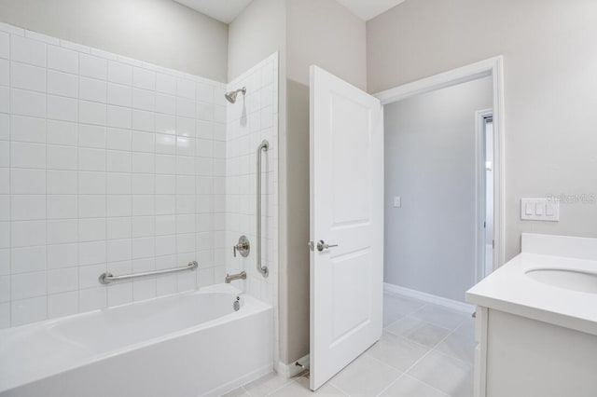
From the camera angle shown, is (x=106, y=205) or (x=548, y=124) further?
(x=106, y=205)

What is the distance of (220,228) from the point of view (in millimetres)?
2426

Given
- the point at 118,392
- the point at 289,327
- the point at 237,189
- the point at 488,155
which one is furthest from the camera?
the point at 488,155

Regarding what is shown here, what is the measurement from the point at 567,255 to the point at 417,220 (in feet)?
5.58

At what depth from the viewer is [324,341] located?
171 centimetres

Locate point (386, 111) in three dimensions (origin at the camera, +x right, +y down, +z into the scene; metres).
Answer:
(1.05, -1.04, 3.38)

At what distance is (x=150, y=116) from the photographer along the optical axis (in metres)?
2.06

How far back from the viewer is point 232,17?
7.72ft

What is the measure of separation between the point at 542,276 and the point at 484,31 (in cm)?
146

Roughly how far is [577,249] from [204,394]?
213 cm

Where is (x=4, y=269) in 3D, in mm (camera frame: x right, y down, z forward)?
(-1649, 400, 1580)

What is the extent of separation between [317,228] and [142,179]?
1.32m

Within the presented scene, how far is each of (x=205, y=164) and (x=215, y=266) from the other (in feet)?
2.85

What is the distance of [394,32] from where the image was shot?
2.21 metres

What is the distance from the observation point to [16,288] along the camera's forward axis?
1612 millimetres

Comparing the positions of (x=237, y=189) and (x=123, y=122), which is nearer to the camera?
(x=123, y=122)

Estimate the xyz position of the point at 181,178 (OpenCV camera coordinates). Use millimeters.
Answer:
(-917, -157, 2209)

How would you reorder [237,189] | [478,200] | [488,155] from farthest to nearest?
[488,155]
[478,200]
[237,189]

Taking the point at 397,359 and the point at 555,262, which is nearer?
the point at 555,262

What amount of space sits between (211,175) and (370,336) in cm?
181

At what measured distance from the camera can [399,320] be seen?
265 centimetres

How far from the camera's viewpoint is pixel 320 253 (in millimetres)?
1688

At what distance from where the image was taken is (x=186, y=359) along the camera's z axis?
1.54m
